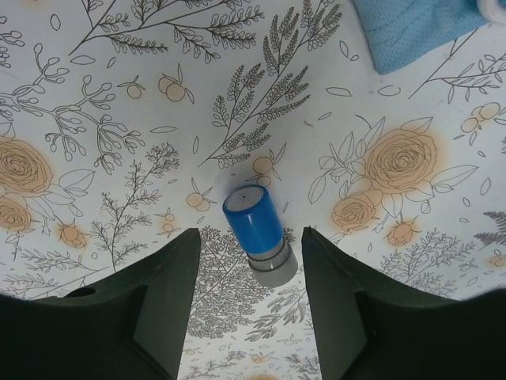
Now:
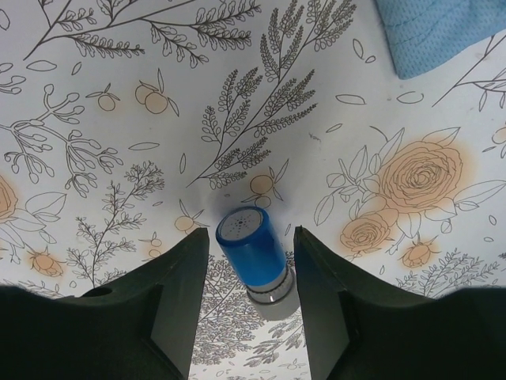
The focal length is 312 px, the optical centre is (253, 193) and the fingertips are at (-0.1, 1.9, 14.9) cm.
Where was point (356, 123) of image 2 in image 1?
[344, 112]
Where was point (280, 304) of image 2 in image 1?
[277, 271]
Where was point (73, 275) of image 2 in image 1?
[95, 246]
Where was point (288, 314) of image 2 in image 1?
[284, 281]
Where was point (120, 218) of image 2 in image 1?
[139, 194]
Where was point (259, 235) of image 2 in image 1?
[260, 208]
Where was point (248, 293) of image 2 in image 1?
[249, 262]
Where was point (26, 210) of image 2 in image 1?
[59, 186]
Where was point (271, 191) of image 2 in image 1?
[271, 172]
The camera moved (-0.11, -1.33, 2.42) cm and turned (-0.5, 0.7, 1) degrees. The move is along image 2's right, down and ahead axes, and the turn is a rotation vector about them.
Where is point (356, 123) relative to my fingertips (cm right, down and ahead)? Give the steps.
Match in image 1: (344, 112)
Lens distortion: small
Without the rotation = (344, 112) rotated by (0.5, -0.7, -1) degrees = (339, 108)
Shift in x = 339 - 356 = -17 px
Pixels from centre = 339 - 253 = 86 px
Depth = (focal length * move right - pixels from centre * move ahead) / shift = (312 * (-0.11) - 86 * 2.42) / (-17) = (-34.32 - 208.12) / (-17) = -242.44 / (-17) = 14.3 cm
Right of the camera = (x - centre x) * depth / focal length = (356 - 253) * 14.3 / 312 = 4.7 cm
Down from the camera = (y - centre y) * depth / focal length = (123 - 193) * 14.3 / 312 = -3.2 cm
From the fingertips = (right, down, depth) - fingertips = (4.7, -3.2, 14.3) - (-0.1, 1.9, 14.9) = (4.8, -5.1, -0.6) cm
Would closing now pinch that exact spot? no
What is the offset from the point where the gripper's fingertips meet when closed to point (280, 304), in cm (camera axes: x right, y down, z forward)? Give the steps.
Match in image 1: (277, 271)
Lens distortion: small
Without the rotation = (277, 271) rotated by (0.5, -0.7, -1) degrees = (274, 268)
Shift in y = 268 - 304 = -36 px
Pixels from centre = 268 - 193 = 75 px
Depth = (focal length * move down - pixels from centre * move ahead) / shift = (312 * (-1.33) - 75 * 2.42) / (-36) = (-414.96 - 181.5) / (-36) = -596.46 / (-36) = 16.6 cm
Right of the camera = (x - centre x) * depth / focal length = (280 - 253) * 16.6 / 312 = 1.4 cm
Down from the camera = (y - centre y) * depth / focal length = (304 - 193) * 16.6 / 312 = 5.9 cm
From the fingertips = (right, down, depth) - fingertips = (1.4, 5.9, 16.6) - (-0.1, 1.9, 14.9) = (1.5, 4.0, 1.7) cm
Would closing now pinch that exact spot? no
